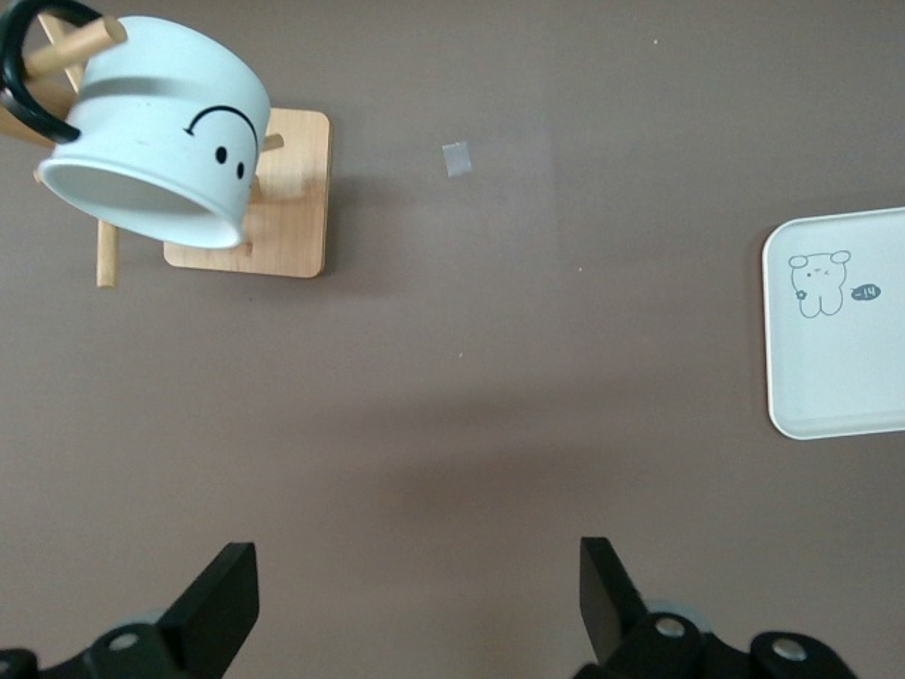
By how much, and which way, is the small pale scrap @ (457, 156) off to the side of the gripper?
1.0 cm to the right
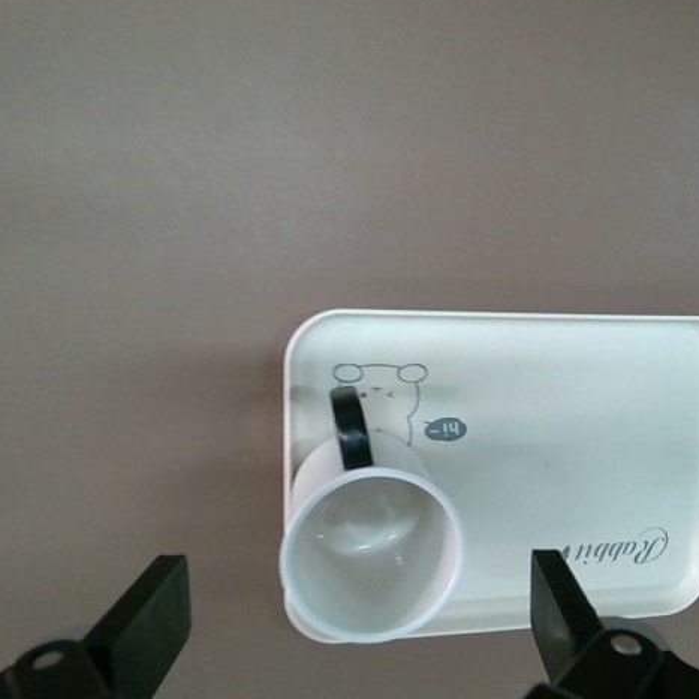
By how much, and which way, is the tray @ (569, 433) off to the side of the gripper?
12.6 cm to the right
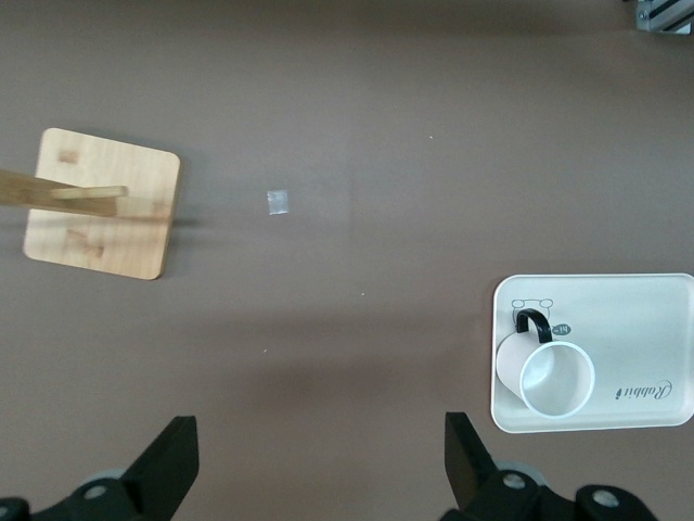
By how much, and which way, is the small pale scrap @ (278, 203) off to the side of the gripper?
8.2 cm to the left
